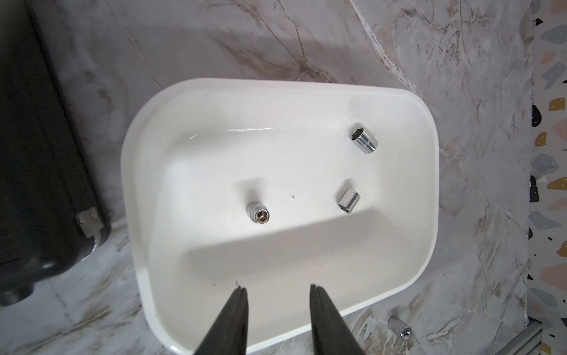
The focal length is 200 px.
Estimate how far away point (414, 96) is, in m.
0.165
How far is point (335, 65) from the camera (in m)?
0.212
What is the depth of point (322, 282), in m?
0.189
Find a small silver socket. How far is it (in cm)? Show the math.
Position in the image: (347, 202)
Edge pixels: (342, 210), (355, 191)
Apparent size = √((355 - 342)² + (210 - 191)²) = 23 px
Physical size ≈ 2.4 cm
Distance from the camera = focal length · physical size / apparent size = 200 · 2.4 / 23 = 20.9 cm
